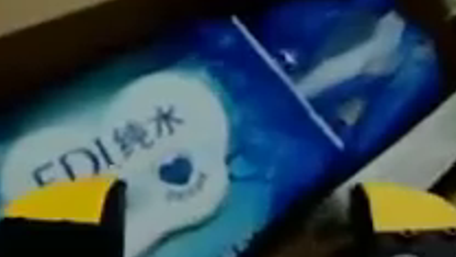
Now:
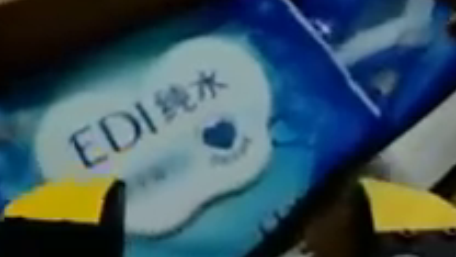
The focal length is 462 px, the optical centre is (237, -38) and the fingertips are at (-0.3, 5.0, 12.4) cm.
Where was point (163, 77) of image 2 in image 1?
[121, 114]
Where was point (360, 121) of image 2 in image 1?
[322, 153]
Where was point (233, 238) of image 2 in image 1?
out of view
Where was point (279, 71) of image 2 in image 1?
[238, 105]
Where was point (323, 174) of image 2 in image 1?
[282, 208]
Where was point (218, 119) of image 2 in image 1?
[174, 156]
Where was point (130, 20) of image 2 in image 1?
[90, 57]
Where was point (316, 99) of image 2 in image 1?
[276, 133]
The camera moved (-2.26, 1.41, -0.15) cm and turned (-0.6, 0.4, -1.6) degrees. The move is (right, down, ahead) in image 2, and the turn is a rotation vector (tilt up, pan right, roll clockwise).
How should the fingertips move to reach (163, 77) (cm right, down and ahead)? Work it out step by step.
Match in image 1: (121, 114)
Lens distortion: too large to triangulate
Estimated depth ≈ 20.2 cm
Right of the camera ≈ -3.3 cm
Down from the camera ≈ 5.2 cm
Offset = (right, down, depth) − fingertips = (-3.3, 5.2, 20.2) − (-0.3, 5.0, 12.4) = (-3.0, 0.2, 7.8) cm
Is that point where the fingertips would close? no
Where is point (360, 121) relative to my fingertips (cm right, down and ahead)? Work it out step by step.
Match in image 1: (322, 153)
Lens distortion: noticeable, but triangulation still works here
With the camera's turn undone = (322, 153) rotated by (0.6, -0.4, 1.6) degrees = (313, 149)
Shift in x = 313 − 360 = -47 px
Pixels from centre = 313 − 237 = 76 px
Depth = (focal length × move right − pixels from centre × move ahead) ÷ shift = (462 × (-2.26) − 76 × (-0.15)) ÷ (-47) = (-1044.12 − (-11.4)) ÷ (-47) = -1032.72 ÷ (-47) = 22.0 cm
Right of the camera ≈ 6.3 cm
Down from the camera ≈ 8.1 cm
Offset = (right, down, depth) − fingertips = (6.3, 8.1, 22.0) − (-0.3, 5.0, 12.4) = (6.6, 3.1, 9.6) cm
Is that point where the fingertips would close? no
